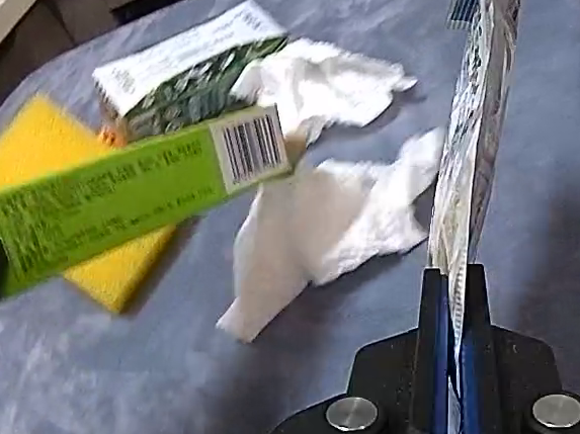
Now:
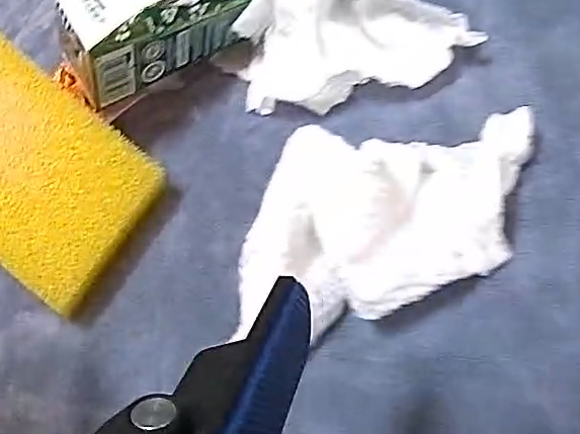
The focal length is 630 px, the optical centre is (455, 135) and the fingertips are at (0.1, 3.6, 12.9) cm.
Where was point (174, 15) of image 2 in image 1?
[186, 85]
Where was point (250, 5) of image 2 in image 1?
[243, 72]
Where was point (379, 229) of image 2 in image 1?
[326, 222]
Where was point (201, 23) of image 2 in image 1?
[207, 89]
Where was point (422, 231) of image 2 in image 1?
[357, 222]
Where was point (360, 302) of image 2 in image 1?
[315, 273]
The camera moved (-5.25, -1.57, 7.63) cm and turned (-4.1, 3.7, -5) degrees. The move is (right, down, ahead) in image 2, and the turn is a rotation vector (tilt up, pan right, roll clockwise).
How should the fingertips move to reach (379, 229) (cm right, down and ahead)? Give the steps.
Match in image 1: (326, 222)
Lens distortion: small
With the camera's turn undone = (326, 222) rotated by (4.1, -3.7, 5) degrees = (279, 164)
Parallax in x = 279 − 379 = -100 px
Pixels from centre = 279 − 455 = -176 px
Depth = (focal length × move right − pixels from centre × move ahead) ÷ parallax = (630 × (-5.25) − (-176) × 7.63) ÷ (-100) = (-3307.5 − (-1342.88)) ÷ (-100) = -1964.62 ÷ (-100) = 19.6 cm
Right of the camera = (x − centre x) × depth ÷ focal length = (379 − 455) × 19.6 ÷ 630 = -2.4 cm
Down from the camera = (y − centre y) × depth ÷ focal length = (229 − 135) × 19.6 ÷ 630 = 2.9 cm
Offset = (right, down, depth) − fingertips = (-2.4, 2.9, 19.6) − (0.1, 3.6, 12.9) = (-2.5, -0.7, 6.7) cm
Would the fingertips close on that exact spot? no
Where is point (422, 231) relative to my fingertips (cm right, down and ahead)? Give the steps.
Match in image 1: (357, 222)
Lens distortion: small
With the camera's turn undone = (357, 222) rotated by (4.1, -3.7, 5) degrees = (310, 167)
Parallax in x = 310 − 422 = -112 px
Pixels from centre = 310 − 455 = -145 px
Depth = (focal length × move right − pixels from centre × move ahead) ÷ parallax = (630 × (-5.25) − (-145) × 7.63) ÷ (-112) = (-3307.5 − (-1106.35)) ÷ (-112) = -2201.15 ÷ (-112) = 19.7 cm
Right of the camera = (x − centre x) × depth ÷ focal length = (422 − 455) × 19.7 ÷ 630 = -1.0 cm
Down from the camera = (y − centre y) × depth ÷ focal length = (231 − 135) × 19.7 ÷ 630 = 3.0 cm
Offset = (right, down, depth) − fingertips = (-1.0, 3.0, 19.7) − (0.1, 3.6, 12.9) = (-1.1, -0.6, 6.8) cm
Would the fingertips close on that exact spot? no
